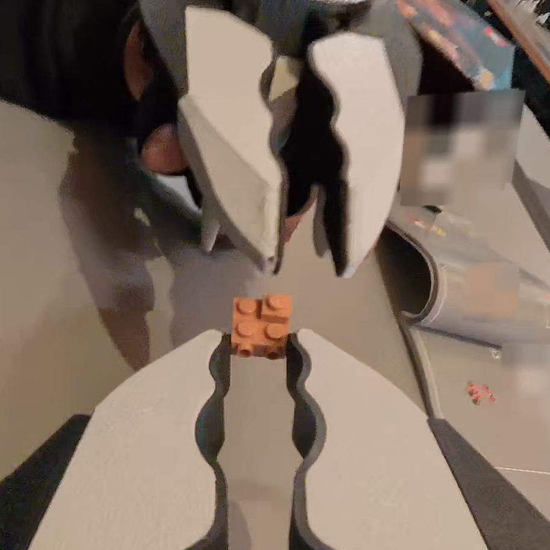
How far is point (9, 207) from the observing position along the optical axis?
8.80 inches

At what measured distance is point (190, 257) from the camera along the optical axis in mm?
260

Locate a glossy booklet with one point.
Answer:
(495, 294)

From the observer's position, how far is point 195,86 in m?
0.150

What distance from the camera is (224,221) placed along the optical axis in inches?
5.45

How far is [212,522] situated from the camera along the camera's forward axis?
67mm

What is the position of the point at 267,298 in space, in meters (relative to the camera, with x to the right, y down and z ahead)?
(-0.003, 0.008, 0.137)

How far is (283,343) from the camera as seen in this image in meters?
0.132

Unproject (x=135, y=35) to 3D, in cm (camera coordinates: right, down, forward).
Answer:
(-6.1, -9.9, 23.2)

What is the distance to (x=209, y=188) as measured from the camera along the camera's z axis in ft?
0.462

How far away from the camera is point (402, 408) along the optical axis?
3.77 inches
